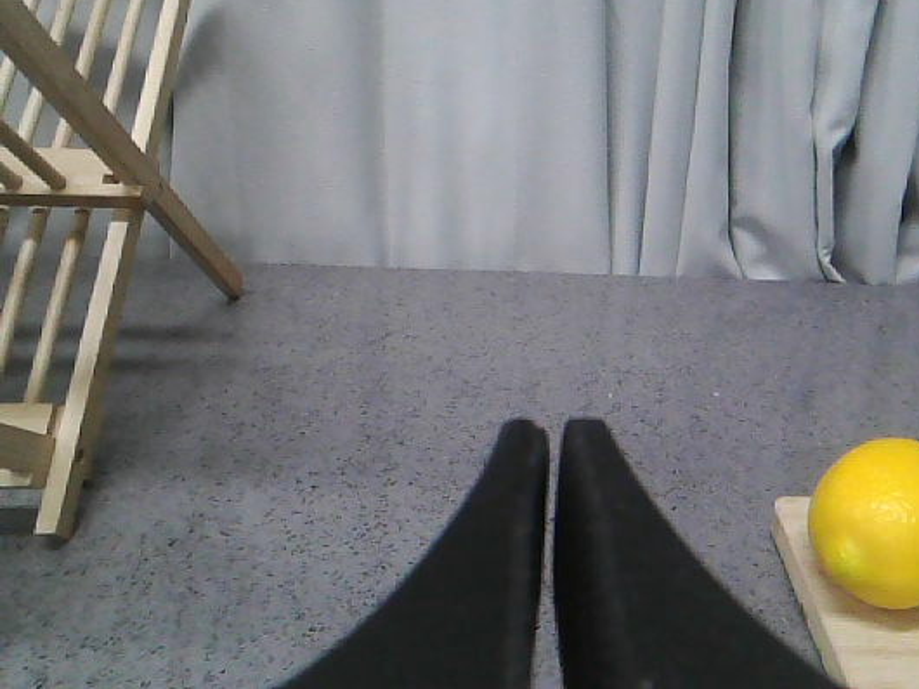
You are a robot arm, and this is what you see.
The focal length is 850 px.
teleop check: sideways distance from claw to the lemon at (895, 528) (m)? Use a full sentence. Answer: The side-to-side move that centers the gripper on the lemon at (895, 528) is 0.14 m to the right.
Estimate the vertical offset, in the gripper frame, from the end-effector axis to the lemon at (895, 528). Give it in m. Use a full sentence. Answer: Relative to where the jaws point in the wrist view, the lemon at (895, 528) is 0.16 m down.
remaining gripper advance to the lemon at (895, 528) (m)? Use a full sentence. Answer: Along the tool axis, the lemon at (895, 528) sits beyond the tool tip by 0.19 m.
